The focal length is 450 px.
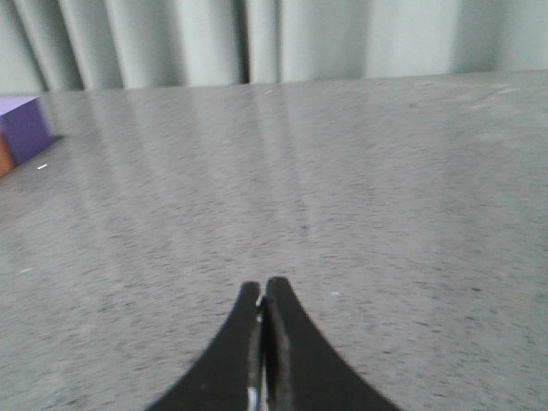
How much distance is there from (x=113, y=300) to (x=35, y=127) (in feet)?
1.061

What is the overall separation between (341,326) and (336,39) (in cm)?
47.4

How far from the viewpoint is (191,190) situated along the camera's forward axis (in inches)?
16.53

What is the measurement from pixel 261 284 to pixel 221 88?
0.439m

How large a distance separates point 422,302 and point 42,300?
0.815 feet

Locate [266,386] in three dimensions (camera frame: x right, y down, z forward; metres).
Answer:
(-0.002, 0.042, 0.109)

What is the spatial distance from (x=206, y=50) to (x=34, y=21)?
291 mm

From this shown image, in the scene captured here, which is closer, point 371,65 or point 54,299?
point 54,299

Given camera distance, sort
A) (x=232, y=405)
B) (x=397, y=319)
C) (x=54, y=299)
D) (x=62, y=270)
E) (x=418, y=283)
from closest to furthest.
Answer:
1. (x=232, y=405)
2. (x=397, y=319)
3. (x=418, y=283)
4. (x=54, y=299)
5. (x=62, y=270)

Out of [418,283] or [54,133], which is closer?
[418,283]

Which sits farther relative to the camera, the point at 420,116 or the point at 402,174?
the point at 420,116

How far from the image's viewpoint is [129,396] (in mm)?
241

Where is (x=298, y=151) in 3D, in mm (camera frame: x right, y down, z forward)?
(25, -55, 462)

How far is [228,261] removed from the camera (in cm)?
32.5

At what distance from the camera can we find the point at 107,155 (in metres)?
0.510

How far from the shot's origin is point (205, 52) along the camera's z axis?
66.4 centimetres

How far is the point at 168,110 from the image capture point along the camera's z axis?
0.614m

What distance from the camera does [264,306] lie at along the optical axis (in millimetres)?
98

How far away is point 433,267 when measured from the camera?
29.8 cm

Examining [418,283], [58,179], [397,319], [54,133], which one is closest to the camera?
[397,319]

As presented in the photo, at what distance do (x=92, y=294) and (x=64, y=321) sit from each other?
0.026 metres

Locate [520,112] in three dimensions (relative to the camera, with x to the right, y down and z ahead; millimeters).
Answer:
(257, -98, 482)

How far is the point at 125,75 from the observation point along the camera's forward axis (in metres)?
0.725
